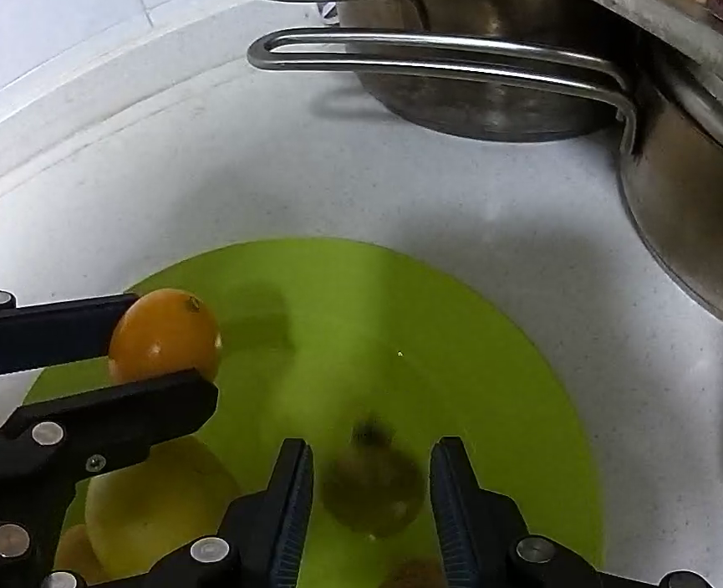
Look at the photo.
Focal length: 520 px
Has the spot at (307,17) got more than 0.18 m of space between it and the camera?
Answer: Yes.
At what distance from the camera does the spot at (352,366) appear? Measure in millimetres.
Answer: 184 mm.
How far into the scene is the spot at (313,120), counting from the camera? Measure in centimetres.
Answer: 29.1 cm.
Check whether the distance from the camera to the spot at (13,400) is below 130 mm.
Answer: No.
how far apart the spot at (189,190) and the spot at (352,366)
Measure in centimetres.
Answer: 15.2 cm.
